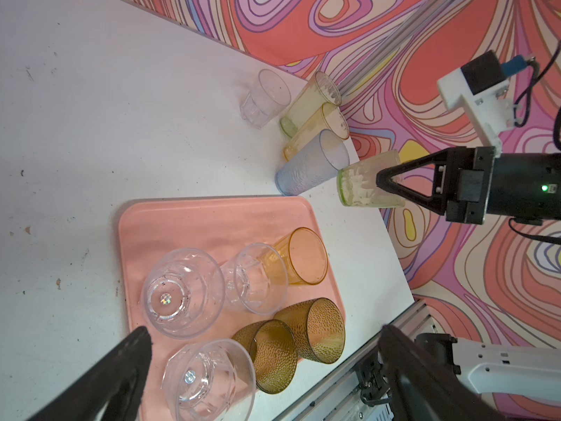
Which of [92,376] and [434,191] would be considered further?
[434,191]

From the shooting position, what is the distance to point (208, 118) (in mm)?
451

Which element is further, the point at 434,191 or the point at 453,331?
the point at 453,331

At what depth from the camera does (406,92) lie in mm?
760

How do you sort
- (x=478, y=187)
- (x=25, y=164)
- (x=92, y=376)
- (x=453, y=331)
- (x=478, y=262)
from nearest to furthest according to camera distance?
(x=92, y=376) → (x=478, y=187) → (x=25, y=164) → (x=478, y=262) → (x=453, y=331)

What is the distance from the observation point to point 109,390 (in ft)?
0.225

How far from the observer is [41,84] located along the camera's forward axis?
0.287 meters

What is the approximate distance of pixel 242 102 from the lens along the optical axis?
534 mm

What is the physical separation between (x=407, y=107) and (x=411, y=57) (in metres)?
0.140

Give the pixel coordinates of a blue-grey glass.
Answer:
[311,164]

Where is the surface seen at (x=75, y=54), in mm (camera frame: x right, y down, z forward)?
(-307, -218, 328)

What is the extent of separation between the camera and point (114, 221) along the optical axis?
0.290 meters

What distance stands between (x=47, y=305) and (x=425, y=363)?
0.325 meters

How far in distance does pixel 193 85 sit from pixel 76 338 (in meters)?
0.425

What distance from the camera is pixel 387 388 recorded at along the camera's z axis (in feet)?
1.582

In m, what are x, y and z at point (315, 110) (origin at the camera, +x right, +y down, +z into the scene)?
(0.074, -0.202, 0.512)

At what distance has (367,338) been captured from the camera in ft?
1.727

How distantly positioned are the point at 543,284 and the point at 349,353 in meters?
0.474
